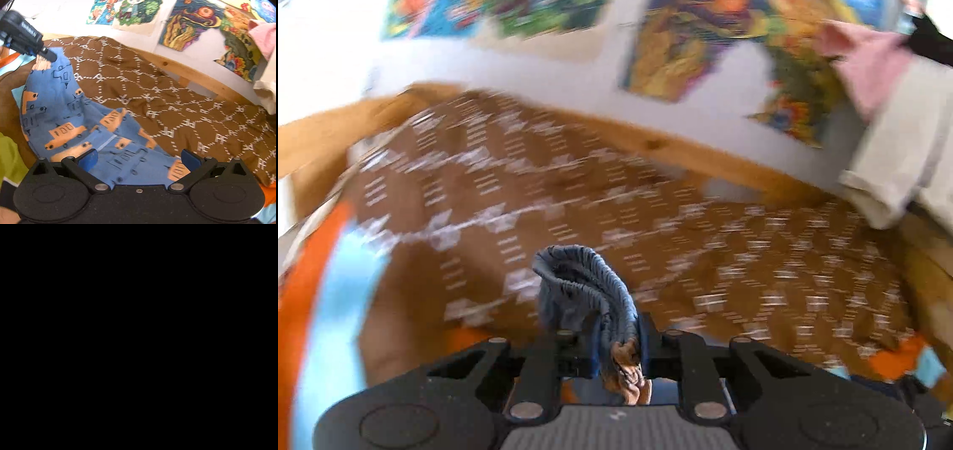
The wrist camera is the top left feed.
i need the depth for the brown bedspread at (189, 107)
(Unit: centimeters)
around 44.3 cm

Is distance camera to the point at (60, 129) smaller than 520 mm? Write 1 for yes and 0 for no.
1

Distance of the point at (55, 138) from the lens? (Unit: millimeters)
around 193 mm

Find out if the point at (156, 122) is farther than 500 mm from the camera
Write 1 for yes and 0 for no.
0

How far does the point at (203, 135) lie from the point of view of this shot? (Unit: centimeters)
around 29.4 cm

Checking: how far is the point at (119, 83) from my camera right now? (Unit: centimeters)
around 37.3 cm

